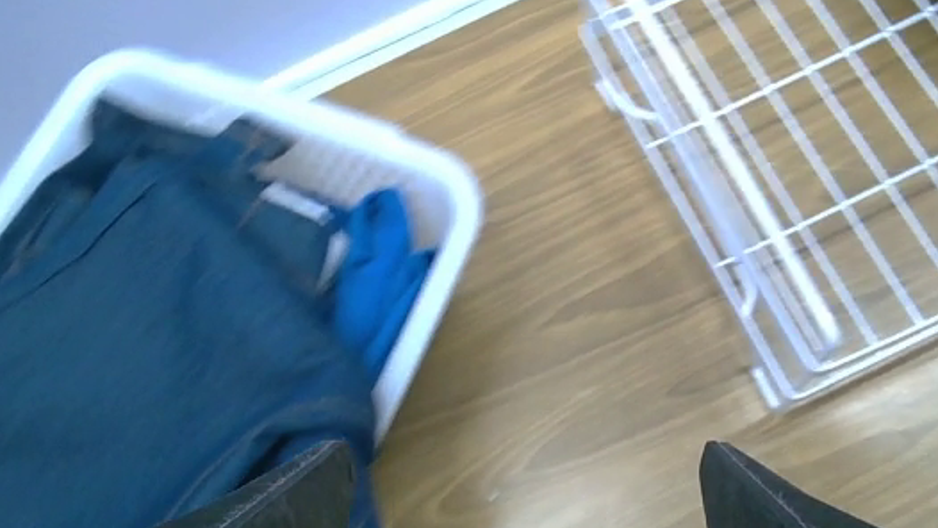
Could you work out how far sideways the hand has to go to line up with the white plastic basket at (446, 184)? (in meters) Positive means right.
-0.048
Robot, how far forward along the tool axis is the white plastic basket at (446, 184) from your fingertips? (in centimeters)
21.7
